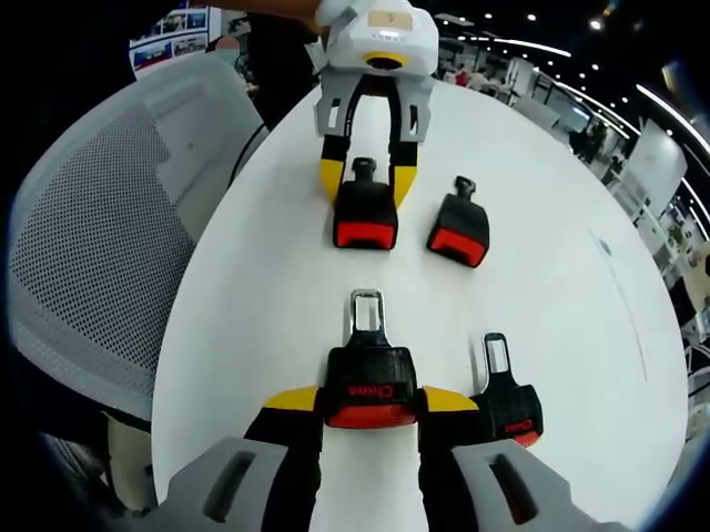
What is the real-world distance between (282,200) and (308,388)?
194 mm

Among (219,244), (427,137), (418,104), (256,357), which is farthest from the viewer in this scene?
(427,137)

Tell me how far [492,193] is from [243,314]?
1.081ft

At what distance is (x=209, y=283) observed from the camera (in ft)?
0.545

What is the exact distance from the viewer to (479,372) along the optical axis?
5.72 inches

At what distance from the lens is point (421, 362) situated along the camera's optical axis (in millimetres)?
148

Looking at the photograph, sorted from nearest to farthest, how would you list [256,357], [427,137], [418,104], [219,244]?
1. [256,357]
2. [418,104]
3. [219,244]
4. [427,137]

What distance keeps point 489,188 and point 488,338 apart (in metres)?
0.237

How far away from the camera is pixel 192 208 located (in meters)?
0.335

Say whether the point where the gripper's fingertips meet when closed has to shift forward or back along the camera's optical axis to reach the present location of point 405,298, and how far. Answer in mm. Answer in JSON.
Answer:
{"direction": "forward", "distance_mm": 50}

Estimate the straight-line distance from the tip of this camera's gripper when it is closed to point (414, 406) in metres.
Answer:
0.031

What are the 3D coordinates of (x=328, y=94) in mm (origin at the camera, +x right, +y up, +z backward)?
(-28, 150, -152)

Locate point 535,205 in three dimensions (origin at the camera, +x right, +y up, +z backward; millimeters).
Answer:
(273, 111, -287)

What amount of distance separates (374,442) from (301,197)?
0.228 meters

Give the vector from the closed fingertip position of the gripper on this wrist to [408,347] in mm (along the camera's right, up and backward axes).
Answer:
(28, 13, -29)

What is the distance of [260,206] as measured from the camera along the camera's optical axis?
0.725ft

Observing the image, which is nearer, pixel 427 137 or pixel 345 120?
pixel 345 120

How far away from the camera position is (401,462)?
0.109 metres

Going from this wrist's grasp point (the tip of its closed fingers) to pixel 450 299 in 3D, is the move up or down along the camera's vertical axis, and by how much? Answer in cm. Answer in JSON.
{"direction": "up", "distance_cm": 4.2}

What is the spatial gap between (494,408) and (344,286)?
135 mm

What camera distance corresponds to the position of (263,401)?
0.406ft

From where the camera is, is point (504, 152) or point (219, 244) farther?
point (504, 152)

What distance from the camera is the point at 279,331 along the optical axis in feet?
0.497

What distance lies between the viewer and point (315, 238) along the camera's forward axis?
0.660ft

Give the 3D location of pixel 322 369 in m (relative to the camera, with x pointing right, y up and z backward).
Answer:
(-0.026, -0.060, -0.141)

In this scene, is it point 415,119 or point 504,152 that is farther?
point 504,152

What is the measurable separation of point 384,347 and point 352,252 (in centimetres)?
9.3
